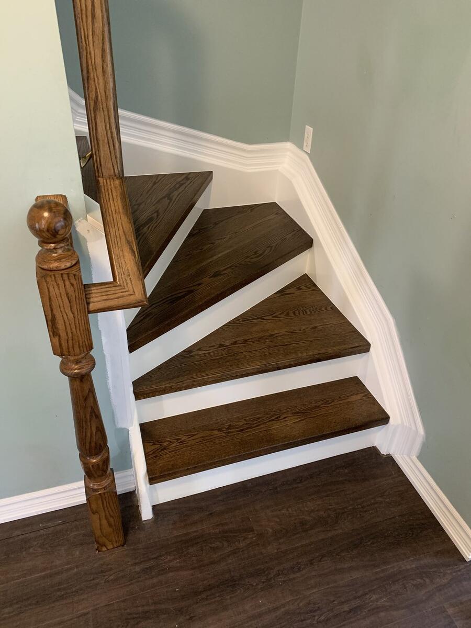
- Find the distance between the wooden newel post located at (75, 358) and the camera.
- 6.4 ft
- how far between the wooden newel post located at (75, 358) and point (303, 441)
- 3.5 ft
- depth from camera for point (303, 441)
- 8.6 ft
- what is distance of point (321, 432) to the camera
- 8.7 ft
- Is point (24, 32) further back in the scene than point (47, 448)?
- no
- how far is it point (47, 448) to point (24, 32)
- 4.8 ft
